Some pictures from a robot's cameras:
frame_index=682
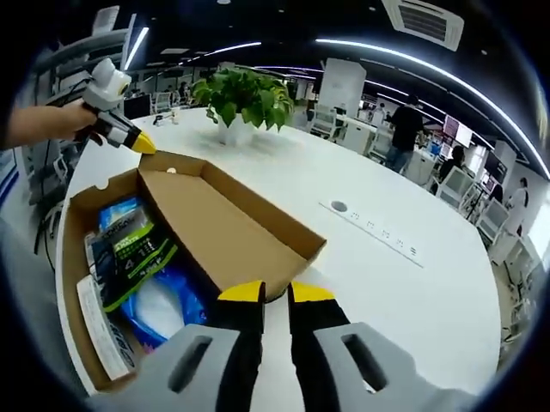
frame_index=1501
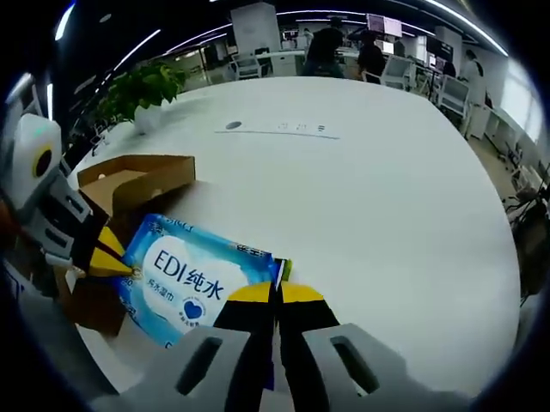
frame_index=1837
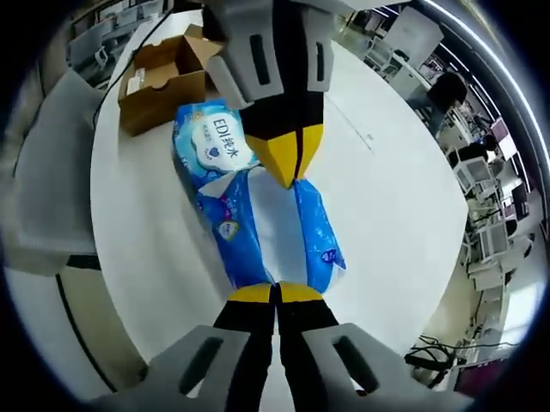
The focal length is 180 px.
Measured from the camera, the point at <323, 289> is fourteen centimetres away.
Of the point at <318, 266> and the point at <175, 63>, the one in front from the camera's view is the point at <318, 266>.
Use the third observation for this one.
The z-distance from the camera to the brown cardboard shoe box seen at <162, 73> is thirty-two centimetres.
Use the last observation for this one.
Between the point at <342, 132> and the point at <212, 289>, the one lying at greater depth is the point at <342, 132>.
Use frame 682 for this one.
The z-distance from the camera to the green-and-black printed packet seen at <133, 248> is seventeen centimetres.
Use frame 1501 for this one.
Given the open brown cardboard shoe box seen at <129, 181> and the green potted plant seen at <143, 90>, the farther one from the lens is the green potted plant.
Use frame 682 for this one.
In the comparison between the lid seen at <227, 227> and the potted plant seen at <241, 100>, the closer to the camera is the lid.
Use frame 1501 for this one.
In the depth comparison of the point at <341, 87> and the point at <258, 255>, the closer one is the point at <258, 255>.
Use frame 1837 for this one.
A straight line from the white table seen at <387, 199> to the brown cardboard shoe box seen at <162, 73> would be sixty-three centimetres long.
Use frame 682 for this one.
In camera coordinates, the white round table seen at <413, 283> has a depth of twenty-four centimetres.
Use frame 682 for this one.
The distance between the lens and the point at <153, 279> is fourteen centimetres.
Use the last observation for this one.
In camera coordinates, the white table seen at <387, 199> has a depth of thirty-three centimetres.
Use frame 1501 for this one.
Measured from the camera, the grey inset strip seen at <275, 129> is thirty-seven centimetres away.
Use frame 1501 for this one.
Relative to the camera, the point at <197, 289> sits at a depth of twelve centimetres.
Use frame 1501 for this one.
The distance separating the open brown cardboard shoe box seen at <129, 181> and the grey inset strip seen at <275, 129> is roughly thirty centimetres.
